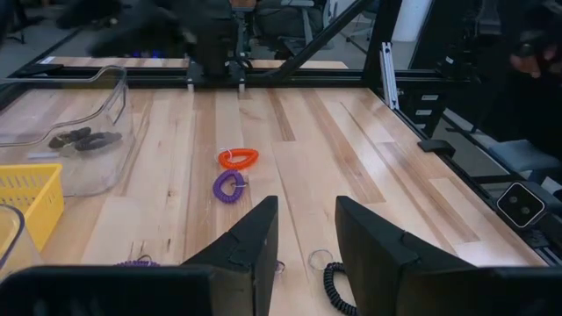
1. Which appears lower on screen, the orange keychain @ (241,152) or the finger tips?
the finger tips
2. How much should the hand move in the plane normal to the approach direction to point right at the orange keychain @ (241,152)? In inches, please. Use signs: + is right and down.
[-3.0, 3.2]
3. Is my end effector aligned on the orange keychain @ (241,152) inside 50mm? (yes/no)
no
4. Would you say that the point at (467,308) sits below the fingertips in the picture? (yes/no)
yes
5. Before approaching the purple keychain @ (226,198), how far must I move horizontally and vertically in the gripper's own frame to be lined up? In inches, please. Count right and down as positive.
[-3.2, 4.5]
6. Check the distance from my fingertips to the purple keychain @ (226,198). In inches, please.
10.4
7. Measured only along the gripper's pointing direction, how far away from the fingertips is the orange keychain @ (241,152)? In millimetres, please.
318
